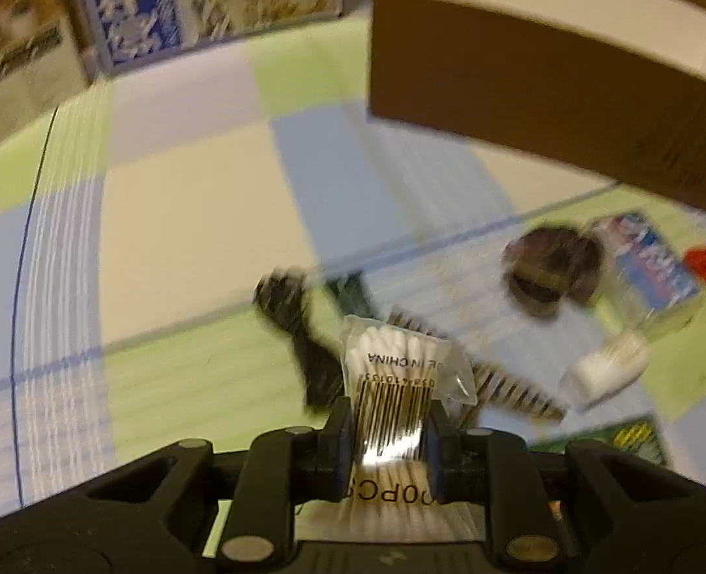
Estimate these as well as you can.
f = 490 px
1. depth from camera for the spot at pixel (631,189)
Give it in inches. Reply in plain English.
That's 14.0 inches.
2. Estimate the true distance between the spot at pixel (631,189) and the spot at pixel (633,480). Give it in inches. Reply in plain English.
It comes to 13.9 inches.
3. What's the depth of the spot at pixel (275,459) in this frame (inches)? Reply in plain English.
The depth is 3.5 inches.
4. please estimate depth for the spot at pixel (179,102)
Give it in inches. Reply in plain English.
Roughly 16.8 inches from the viewpoint.
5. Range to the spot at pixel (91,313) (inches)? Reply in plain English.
About 11.5 inches.
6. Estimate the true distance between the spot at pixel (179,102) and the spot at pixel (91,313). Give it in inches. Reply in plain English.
Roughly 9.3 inches.
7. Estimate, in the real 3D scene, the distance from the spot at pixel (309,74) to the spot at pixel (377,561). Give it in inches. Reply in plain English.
Somewhere around 18.2 inches.
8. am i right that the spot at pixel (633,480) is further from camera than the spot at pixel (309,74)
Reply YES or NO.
NO
